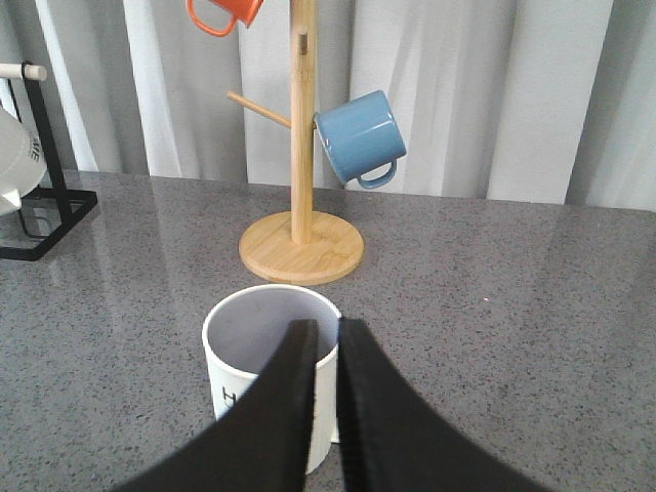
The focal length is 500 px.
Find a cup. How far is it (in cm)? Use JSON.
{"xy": [359, 132], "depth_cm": 45.2}
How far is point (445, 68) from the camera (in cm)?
58.3
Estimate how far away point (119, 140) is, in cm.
70.8
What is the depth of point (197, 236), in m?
0.567
